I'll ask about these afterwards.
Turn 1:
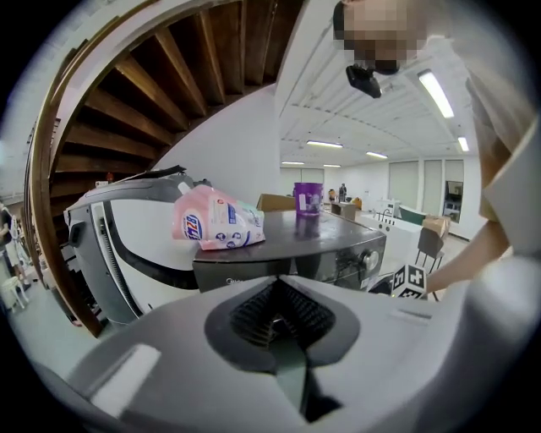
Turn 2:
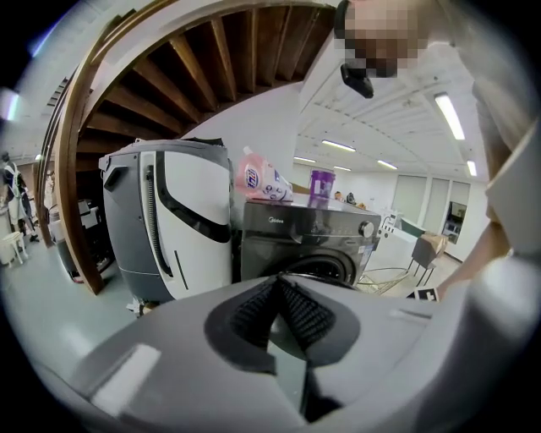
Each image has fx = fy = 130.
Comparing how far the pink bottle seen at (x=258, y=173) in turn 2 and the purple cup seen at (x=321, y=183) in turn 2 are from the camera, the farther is the purple cup.
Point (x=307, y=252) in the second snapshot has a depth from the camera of 17.6 in.
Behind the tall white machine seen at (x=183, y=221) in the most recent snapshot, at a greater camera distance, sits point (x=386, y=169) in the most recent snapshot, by 161.9 in.
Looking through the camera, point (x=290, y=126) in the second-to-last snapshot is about 111.4 in away.
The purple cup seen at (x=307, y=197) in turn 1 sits 25.2 in from the camera.
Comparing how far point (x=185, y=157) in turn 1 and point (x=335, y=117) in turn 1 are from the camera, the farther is point (x=335, y=117) in turn 1.
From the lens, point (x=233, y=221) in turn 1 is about 11.7 in away.
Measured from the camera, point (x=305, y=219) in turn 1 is 23.1 in away.
